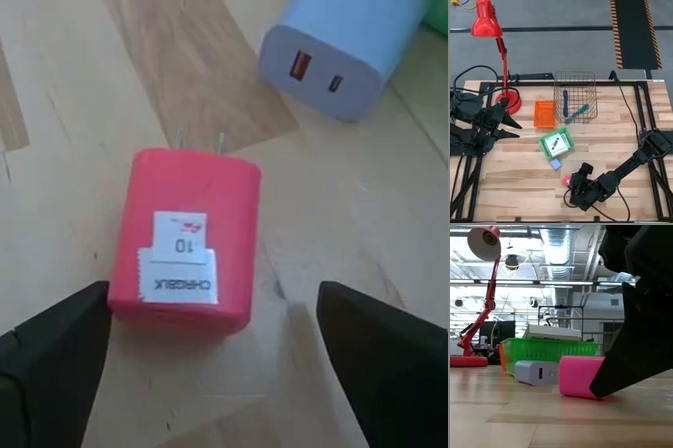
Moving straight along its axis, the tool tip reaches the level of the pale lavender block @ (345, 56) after 3.9 centimetres.
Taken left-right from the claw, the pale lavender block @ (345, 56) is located 4.1 centimetres right.
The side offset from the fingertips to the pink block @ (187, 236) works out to 0.9 centimetres left.
